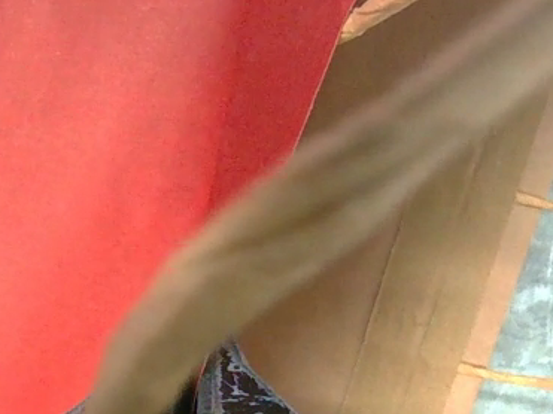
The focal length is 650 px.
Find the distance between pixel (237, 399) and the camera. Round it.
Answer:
9 cm.
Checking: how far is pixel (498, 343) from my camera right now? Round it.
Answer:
33 cm.
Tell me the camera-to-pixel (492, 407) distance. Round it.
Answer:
33 cm.
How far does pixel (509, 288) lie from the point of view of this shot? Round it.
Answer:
33 cm.
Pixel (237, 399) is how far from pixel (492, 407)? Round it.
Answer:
28 cm.
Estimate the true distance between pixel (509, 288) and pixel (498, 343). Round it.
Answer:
3 cm.
